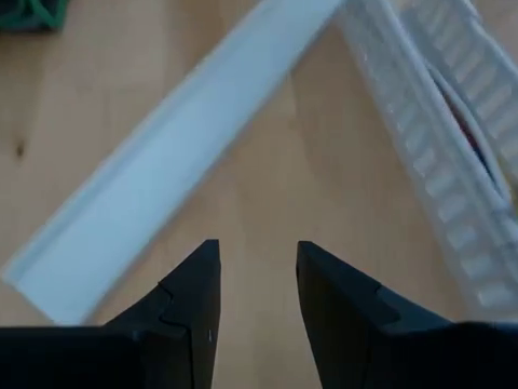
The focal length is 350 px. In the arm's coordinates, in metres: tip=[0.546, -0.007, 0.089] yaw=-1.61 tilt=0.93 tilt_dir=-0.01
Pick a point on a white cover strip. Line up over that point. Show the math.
White cover strip: pixel (72, 263)
Spot straight below the gripper: (247, 315)
Offset right in the picture ≈ -0.091 m
Offset up in the picture ≈ 0.025 m
Picture right, in the arm's axes = (cos(yaw), sin(yaw)) = (cos(-1.61), sin(-1.61)) = (-0.039, -0.999)
Picture up, in the arm's axes = (-sin(yaw), cos(yaw)) = (0.999, -0.039)
Move = offset right × picture right + offset up × picture up = -0.091 × (-0.039, -0.999) + 0.025 × (0.999, -0.039) = (0.029, 0.090) m
New position = tip + move = (0.546, -0.007) + (0.029, 0.090) = (0.575, 0.083) m
Distance to move = √(0.029² + 0.090²) = 0.095 m
Already lined up (within 0.02 m)? 0.095 ≥ 0.02, so no
